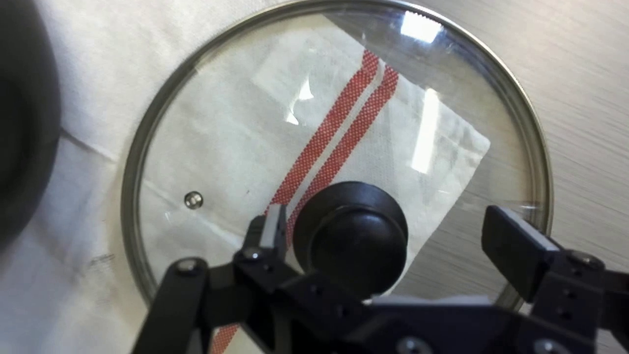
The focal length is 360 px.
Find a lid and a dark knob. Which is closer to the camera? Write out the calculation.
Lid: pixel (341, 91), depth ≈ 20.3 cm
Dark knob: pixel (350, 239), depth ≈ 16.2 cm
Compare the depths: 16.2 < 20.3
Answer: dark knob
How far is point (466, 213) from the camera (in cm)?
22.0
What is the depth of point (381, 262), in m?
0.163
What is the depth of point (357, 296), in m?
0.164
